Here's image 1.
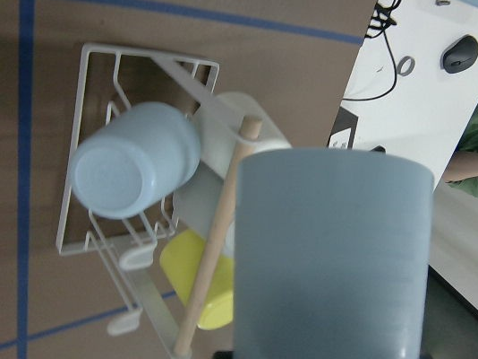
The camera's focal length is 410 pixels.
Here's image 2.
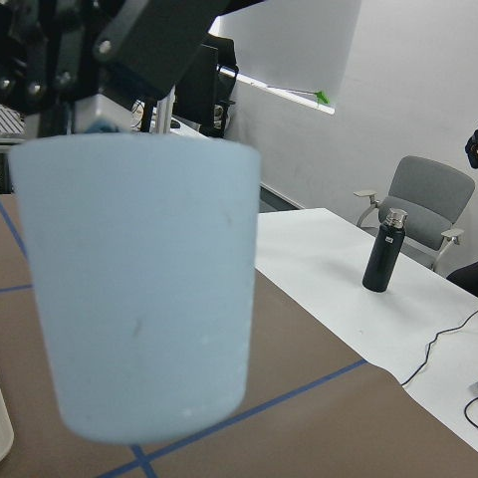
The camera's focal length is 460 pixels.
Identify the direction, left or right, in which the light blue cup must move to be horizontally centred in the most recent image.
Right

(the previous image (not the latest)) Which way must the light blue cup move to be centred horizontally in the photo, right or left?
Right

